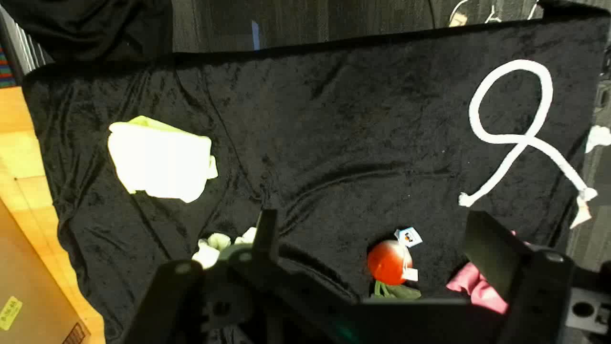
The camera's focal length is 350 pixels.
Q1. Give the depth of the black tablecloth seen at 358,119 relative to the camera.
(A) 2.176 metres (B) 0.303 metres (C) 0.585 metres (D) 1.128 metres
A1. (C)

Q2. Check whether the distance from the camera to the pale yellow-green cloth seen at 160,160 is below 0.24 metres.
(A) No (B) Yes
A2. (A)

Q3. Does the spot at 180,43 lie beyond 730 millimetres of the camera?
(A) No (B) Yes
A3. (B)

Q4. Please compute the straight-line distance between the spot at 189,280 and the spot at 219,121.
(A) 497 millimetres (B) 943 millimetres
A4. (A)

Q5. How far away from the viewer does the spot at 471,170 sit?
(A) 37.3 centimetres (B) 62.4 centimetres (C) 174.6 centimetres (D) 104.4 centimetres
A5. (B)

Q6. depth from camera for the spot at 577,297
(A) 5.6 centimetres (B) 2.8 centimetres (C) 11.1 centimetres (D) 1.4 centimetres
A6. (C)

